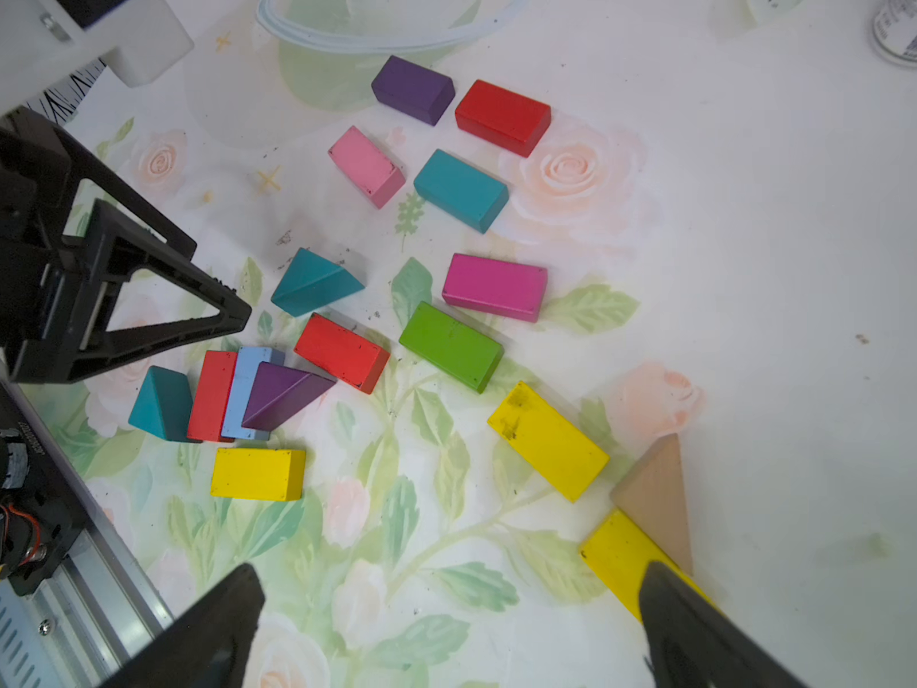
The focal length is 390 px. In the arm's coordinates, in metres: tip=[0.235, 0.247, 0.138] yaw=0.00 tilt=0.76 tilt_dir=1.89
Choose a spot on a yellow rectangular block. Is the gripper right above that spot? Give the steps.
Yellow rectangular block: at (556, 448)
Spot straight below the gripper: (515, 516)
Gap right in the image ≈ 0.024 m
Gap up in the image ≈ 0.034 m
Image right, in the arm's axes = (cos(yaw), sin(yaw)) = (cos(0.00), sin(0.00)) = (1.000, 0.000)
Image up, in the arm's axes = (-sin(yaw), cos(yaw)) = (0.000, 1.000)
Move = gap right × image right + gap up × image up = 0.024 × (1.000, 0.000) + 0.034 × (0.000, 1.000) = (0.024, 0.034) m
New position = tip + move = (0.235, 0.247) + (0.024, 0.034) = (0.259, 0.281) m
Distance to move = √(0.024² + 0.034²) = 0.042 m
Lined up (within 0.02 m)? 0.042 ≥ 0.02, so no
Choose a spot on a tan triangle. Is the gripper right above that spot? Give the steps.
Tan triangle: at (647, 493)
Spot straight below the gripper: (515, 516)
Gap right in the image ≈ 0.063 m
Gap up in the image ≈ 0.014 m
Image right, in the arm's axes = (cos(yaw), sin(yaw)) = (cos(0.00), sin(0.00)) = (1.000, 0.000)
Image up, in the arm's axes = (-sin(yaw), cos(yaw)) = (0.000, 1.000)
Move = gap right × image right + gap up × image up = 0.063 × (1.000, 0.000) + 0.014 × (0.000, 1.000) = (0.063, 0.014) m
New position = tip + move = (0.235, 0.247) + (0.063, 0.014) = (0.298, 0.261) m
Distance to move = √(0.063² + 0.014²) = 0.065 m
Lined up (within 0.02 m)? 0.065 ≥ 0.02, so no
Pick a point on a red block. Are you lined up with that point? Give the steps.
Red block: at (498, 116)
Spot straight below the gripper: (515, 516)
Gap right in the image ≈ -0.002 m
Gap up in the image ≈ 0.238 m
Image right, in the arm's axes = (cos(yaw), sin(yaw)) = (cos(0.00), sin(0.00)) = (1.000, 0.000)
Image up, in the arm's axes = (-sin(yaw), cos(yaw)) = (0.000, 1.000)
Move = gap right × image right + gap up × image up = -0.002 × (1.000, 0.000) + 0.238 × (0.000, 1.000) = (-0.002, 0.238) m
New position = tip + move = (0.235, 0.247) + (-0.002, 0.238) = (0.233, 0.485) m
Distance to move = √((-0.002)² + 0.238²) = 0.238 m
Lined up (within 0.02 m)? 0.238 ≥ 0.02, so no
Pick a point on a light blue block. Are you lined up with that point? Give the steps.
Light blue block: at (456, 187)
Spot straight below the gripper: (515, 516)
Gap right in the image ≈ -0.031 m
Gap up in the image ≈ 0.192 m
Image right, in the arm's axes = (cos(yaw), sin(yaw)) = (cos(0.00), sin(0.00)) = (1.000, 0.000)
Image up, in the arm's axes = (-sin(yaw), cos(yaw)) = (0.000, 1.000)
Move = gap right × image right + gap up × image up = -0.031 × (1.000, 0.000) + 0.192 × (0.000, 1.000) = (-0.031, 0.192) m
New position = tip + move = (0.235, 0.247) + (-0.031, 0.192) = (0.204, 0.439) m
Distance to move = √((-0.031)² + 0.192²) = 0.194 m
Lined up (within 0.02 m)? 0.194 ≥ 0.02, so no
